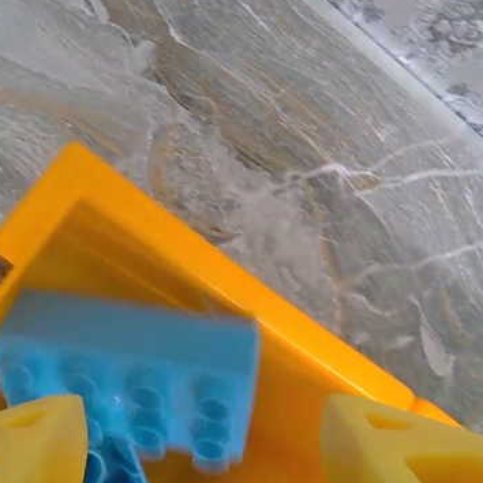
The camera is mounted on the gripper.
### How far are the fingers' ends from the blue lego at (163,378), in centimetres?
The gap between the jaw tips and the blue lego at (163,378) is about 2.8 cm.

